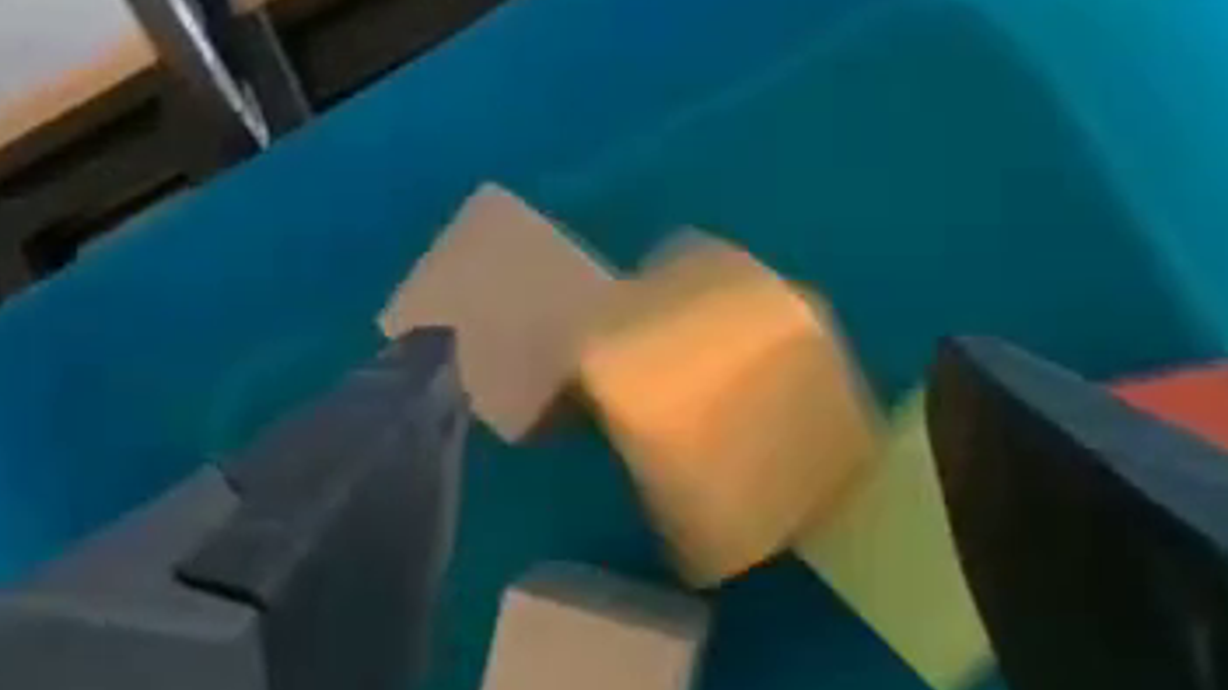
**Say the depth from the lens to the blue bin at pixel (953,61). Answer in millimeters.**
Roughly 192 millimeters.

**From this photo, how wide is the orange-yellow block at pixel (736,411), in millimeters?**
Roughly 35 millimeters.

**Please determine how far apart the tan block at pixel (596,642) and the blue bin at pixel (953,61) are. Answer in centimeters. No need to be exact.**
Roughly 11 centimeters.

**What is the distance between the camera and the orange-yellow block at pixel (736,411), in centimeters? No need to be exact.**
Roughly 16 centimeters.

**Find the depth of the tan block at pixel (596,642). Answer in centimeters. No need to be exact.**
Roughly 16 centimeters.

